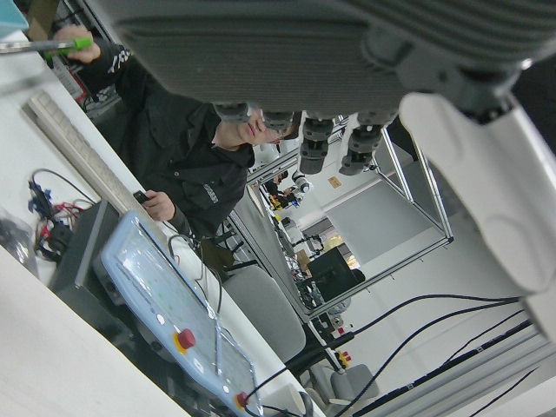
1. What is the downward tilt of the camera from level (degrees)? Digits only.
2
